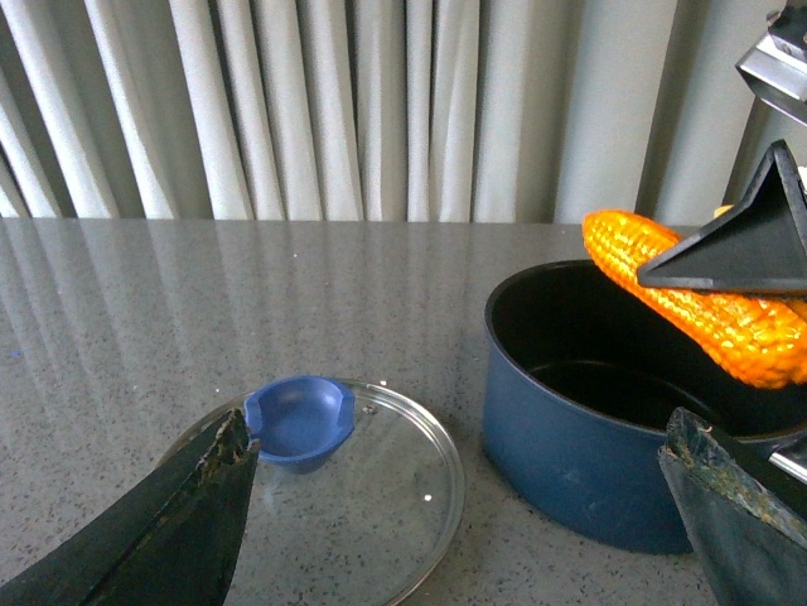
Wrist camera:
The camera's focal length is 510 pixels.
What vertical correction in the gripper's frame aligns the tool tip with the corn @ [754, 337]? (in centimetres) Shift 2.5cm down.
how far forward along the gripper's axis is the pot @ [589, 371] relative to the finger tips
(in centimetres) About 22.2cm, forward only.
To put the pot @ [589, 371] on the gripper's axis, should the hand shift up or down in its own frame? You'd move down.
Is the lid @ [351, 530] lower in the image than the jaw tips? Yes.
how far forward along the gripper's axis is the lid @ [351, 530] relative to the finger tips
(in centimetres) About 8.8cm, forward only.
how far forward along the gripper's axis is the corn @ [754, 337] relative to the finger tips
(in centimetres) About 6.7cm, forward only.
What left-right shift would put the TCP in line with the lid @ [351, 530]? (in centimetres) Roughly 3.5cm left.
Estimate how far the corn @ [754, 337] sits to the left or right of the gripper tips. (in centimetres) That's 11.3cm right.
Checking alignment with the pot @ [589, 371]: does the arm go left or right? I'm going with right.
